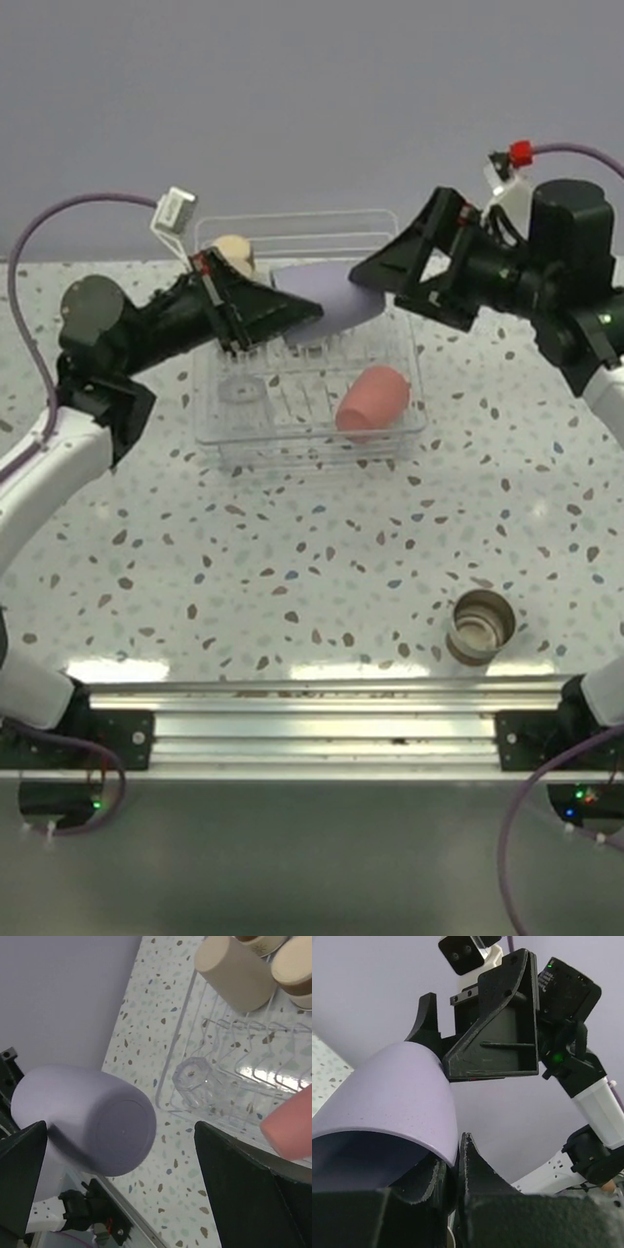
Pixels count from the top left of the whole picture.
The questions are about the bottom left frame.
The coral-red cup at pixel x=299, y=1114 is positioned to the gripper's right.
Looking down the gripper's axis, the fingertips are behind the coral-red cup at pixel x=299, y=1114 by 84mm.
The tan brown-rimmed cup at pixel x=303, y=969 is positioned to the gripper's right.
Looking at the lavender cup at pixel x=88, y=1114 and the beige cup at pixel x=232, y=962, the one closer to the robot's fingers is the lavender cup.
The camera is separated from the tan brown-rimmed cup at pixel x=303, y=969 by 309mm.
